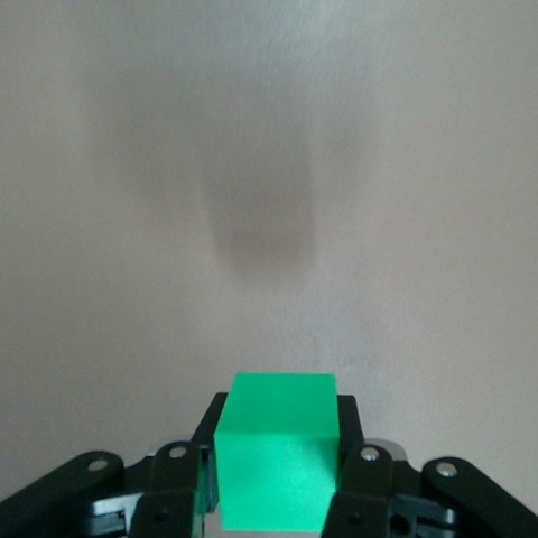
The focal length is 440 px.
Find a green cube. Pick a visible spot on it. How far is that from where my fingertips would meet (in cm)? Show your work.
Where the fingertips would meet: pixel (284, 438), depth ≈ 16.4 cm
Green cube: pixel (279, 463), depth ≈ 11.4 cm
Ahead = object depth − fingertip depth = 11.4 − 16.4 = -5.0 cm
Right of the fingertips ≈ 0.2 cm
Down from the fingertips ≈ -1.2 cm
Total distance = √(ahead² + right² + down²) = √((-5.0)² + 0.2² + (-1.2)²) = 5.1 cm
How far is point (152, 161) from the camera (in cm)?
22.0
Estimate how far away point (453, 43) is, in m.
0.210
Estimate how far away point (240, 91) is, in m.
0.213
